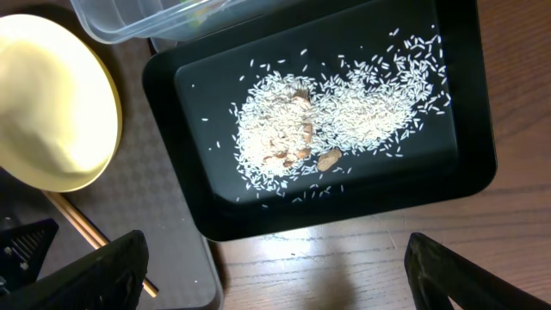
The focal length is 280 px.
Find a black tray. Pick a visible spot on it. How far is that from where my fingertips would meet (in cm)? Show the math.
Where the fingertips would meet: pixel (272, 256), depth ≈ 9.5 cm
Black tray: pixel (444, 170), depth ≈ 26.4 cm
Forward = object depth − fingertip depth = 26.4 − 9.5 = 16.9 cm
Right of the fingertips ≈ 16.4 cm
Down from the fingertips ≈ -1.8 cm
Straight-line distance = √(forward² + right² + down²) = √(16.9² + 16.4² + (-1.8)²) = 23.6 cm
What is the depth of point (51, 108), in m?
0.309
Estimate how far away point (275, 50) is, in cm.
25.9
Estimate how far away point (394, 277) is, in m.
0.304
